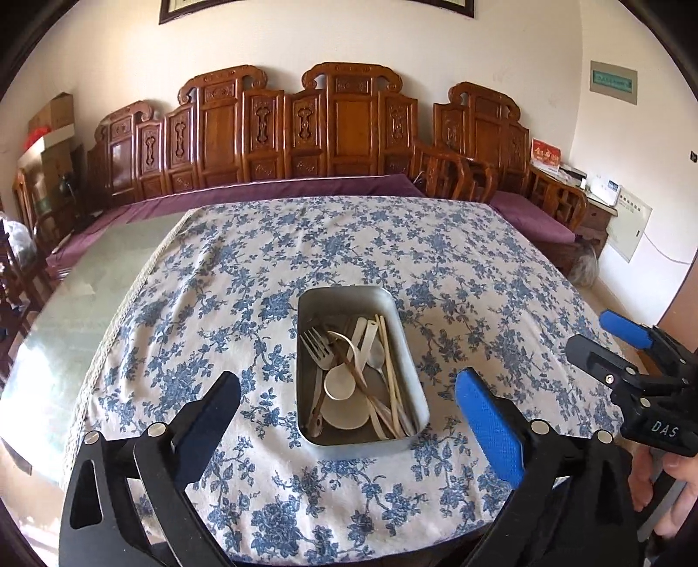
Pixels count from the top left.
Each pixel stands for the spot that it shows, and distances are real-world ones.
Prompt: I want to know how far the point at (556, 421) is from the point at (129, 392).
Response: 23.0 inches

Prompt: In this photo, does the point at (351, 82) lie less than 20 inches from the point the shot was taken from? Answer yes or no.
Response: no

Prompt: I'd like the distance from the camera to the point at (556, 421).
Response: 10.0 inches

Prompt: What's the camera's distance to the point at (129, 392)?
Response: 10.1 inches

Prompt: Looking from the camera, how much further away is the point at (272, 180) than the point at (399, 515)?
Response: 41.6 inches

